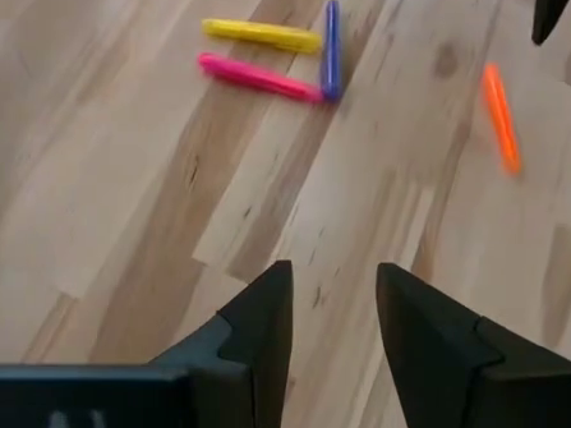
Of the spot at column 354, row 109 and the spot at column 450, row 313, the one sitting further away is the spot at column 354, row 109.
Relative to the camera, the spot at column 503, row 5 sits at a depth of 0.349 metres.
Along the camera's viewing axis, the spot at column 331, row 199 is 0.277 metres out.
